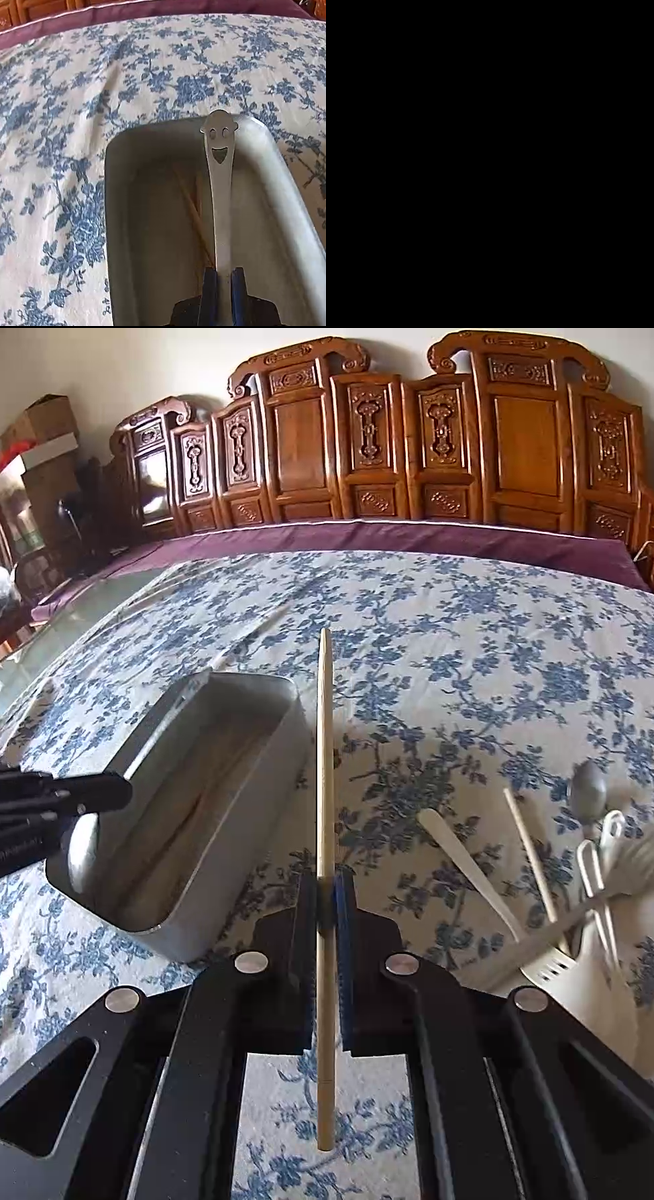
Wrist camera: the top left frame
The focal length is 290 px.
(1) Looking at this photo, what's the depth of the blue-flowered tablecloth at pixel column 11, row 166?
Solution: ~11.4in
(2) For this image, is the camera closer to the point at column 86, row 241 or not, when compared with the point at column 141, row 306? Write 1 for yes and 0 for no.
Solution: 0
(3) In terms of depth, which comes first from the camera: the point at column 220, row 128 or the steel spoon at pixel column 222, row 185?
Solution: the steel spoon at pixel column 222, row 185
